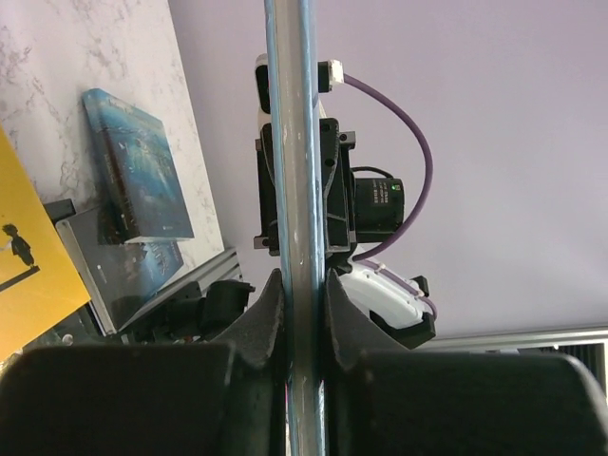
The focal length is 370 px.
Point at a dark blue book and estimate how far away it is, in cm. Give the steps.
Pixel: (129, 138)
Edges: (117, 97), (158, 240)
Size in pixels = √((158 - 117)² + (240 - 97)²) = 149 px
Actual size ≈ 22.0 cm
Distance from the camera = focal length × actual size / size in pixels = 370 × 22.0 / 149 = 54.6 cm
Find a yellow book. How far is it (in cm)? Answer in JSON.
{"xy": [43, 289], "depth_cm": 36.1}
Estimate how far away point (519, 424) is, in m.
0.030
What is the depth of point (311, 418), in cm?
13.7
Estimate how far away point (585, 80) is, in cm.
71.1
